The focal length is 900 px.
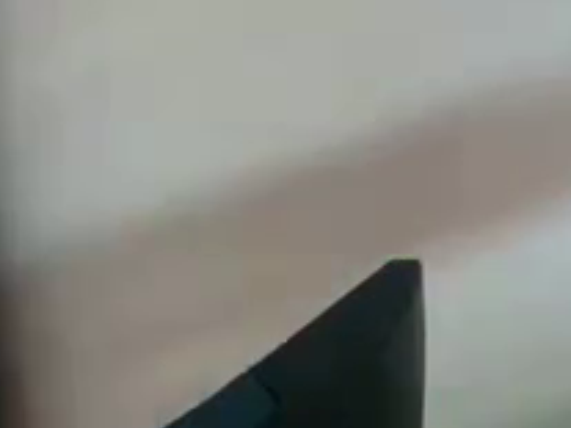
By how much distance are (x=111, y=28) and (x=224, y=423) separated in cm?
22.0

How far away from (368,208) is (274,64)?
0.163ft

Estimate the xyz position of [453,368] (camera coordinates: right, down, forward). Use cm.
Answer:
(4.1, 3.8, 21.9)

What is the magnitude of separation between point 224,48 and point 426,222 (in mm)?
78

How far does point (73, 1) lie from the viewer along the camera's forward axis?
27.9 centimetres

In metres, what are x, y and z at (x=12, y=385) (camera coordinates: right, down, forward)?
(-0.071, 0.045, 0.263)

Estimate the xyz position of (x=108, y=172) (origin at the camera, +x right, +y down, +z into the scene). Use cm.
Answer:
(-4.8, -1.2, 26.4)

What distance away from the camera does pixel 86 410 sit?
25.4cm

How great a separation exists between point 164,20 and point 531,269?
0.13 metres

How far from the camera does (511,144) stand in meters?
0.22

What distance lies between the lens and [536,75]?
22.3 cm

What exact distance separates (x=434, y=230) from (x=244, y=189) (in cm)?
5.4

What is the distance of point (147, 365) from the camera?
0.818 feet

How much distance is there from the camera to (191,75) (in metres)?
0.26

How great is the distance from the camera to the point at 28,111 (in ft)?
0.91

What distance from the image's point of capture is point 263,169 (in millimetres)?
247

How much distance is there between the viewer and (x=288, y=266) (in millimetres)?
240
